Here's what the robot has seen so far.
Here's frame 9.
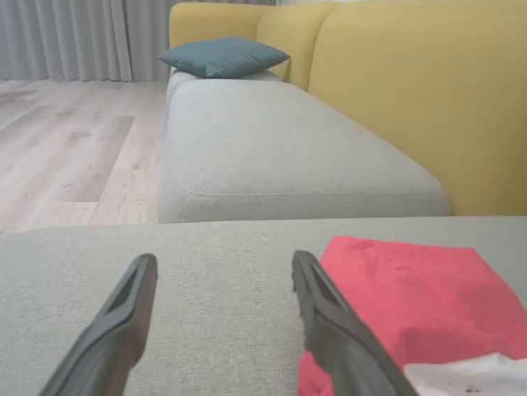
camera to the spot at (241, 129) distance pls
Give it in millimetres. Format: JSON {"result_mm": 828}
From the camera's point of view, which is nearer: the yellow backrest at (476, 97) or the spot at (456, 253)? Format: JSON {"result": "spot at (456, 253)"}
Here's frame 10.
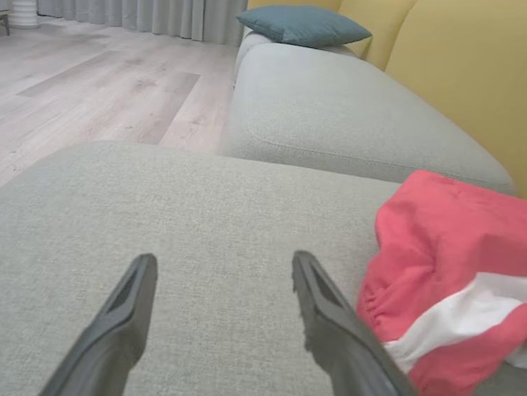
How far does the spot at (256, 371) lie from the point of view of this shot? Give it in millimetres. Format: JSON {"result_mm": 195}
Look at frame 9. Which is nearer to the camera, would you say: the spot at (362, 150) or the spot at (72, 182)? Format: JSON {"result": "spot at (362, 150)"}
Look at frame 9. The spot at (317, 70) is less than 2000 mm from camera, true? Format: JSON {"result": true}
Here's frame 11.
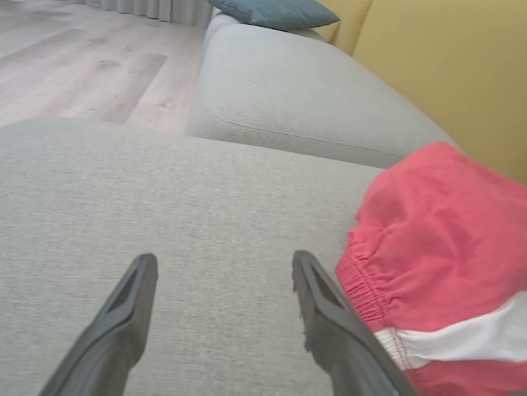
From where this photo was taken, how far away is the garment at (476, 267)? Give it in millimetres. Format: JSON {"result_mm": 194}
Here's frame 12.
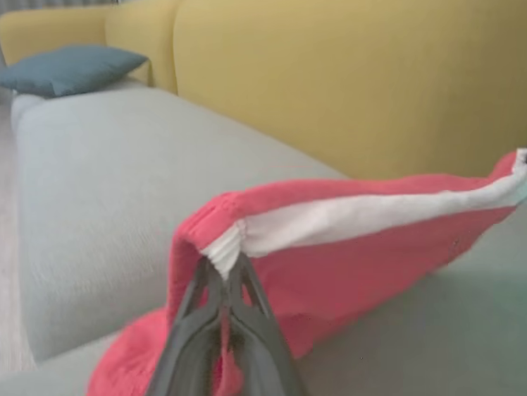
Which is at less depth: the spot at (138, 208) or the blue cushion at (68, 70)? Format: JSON {"result": "spot at (138, 208)"}
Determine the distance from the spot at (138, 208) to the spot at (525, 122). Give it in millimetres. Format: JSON {"result_mm": 664}
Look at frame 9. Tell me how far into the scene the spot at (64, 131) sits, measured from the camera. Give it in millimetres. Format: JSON {"result_mm": 1890}
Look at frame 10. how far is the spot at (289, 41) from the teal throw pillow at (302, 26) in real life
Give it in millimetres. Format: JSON {"result_mm": 92}
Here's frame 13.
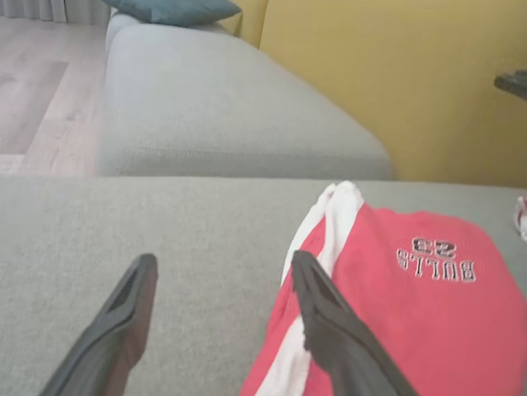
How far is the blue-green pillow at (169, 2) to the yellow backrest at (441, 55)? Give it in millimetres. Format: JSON {"result_mm": 1182}
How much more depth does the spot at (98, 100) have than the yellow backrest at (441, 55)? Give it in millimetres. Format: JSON {"result_mm": 869}
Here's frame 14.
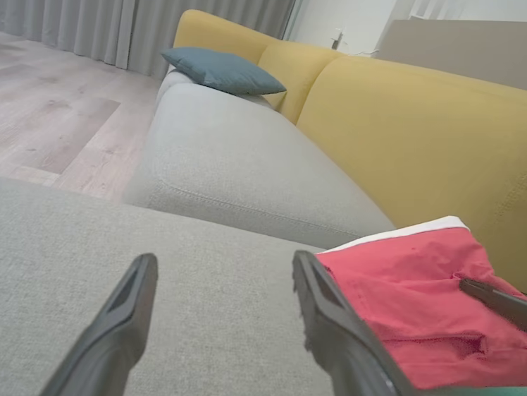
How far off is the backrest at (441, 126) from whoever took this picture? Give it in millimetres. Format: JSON {"result_mm": 823}
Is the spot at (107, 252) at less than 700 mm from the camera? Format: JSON {"result": true}
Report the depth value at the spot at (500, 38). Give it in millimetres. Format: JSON {"result_mm": 1165}
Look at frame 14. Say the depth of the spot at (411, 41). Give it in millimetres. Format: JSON {"result_mm": 1595}
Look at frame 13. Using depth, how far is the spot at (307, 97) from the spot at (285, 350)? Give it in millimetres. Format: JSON {"result_mm": 764}
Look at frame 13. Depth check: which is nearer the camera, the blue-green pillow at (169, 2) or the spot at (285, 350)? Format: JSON {"result": "spot at (285, 350)"}
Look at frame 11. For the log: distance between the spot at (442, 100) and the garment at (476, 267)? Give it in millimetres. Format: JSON {"result_mm": 846}
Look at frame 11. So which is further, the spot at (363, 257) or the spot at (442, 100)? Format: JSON {"result": "spot at (442, 100)"}
